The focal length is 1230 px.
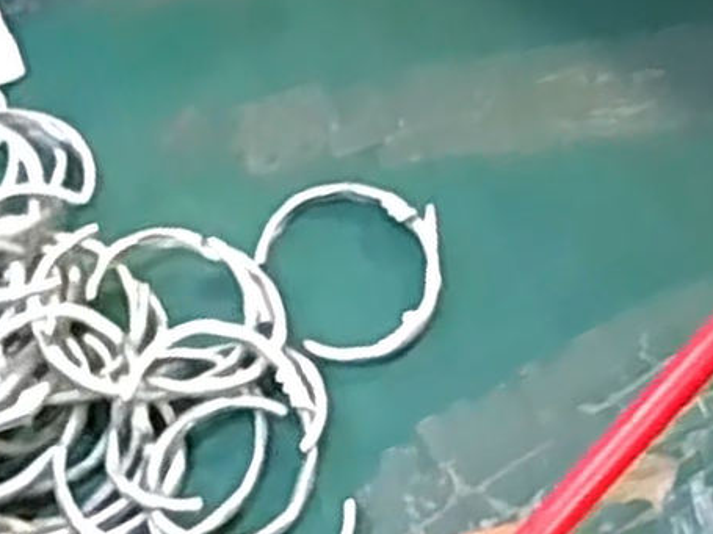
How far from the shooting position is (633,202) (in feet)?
1.331

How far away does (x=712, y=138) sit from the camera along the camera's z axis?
414 mm

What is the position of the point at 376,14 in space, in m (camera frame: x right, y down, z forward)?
(0.008, -0.094, 0.459)

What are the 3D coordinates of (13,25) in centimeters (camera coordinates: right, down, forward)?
(-12.9, -9.2, 47.9)

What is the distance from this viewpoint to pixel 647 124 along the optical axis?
421 millimetres

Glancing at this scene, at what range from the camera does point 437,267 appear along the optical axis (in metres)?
0.402

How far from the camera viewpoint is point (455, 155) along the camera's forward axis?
42.3cm

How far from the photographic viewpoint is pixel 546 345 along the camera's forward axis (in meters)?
0.387

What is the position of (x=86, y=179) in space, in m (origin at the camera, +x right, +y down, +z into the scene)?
(-0.094, -0.031, 0.442)

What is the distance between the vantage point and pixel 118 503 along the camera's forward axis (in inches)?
14.53

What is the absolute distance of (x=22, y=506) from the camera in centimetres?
38.1

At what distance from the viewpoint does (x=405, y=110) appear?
43.7 cm

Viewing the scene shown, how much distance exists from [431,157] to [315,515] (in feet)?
0.428

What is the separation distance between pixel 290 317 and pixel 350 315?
1.9 centimetres
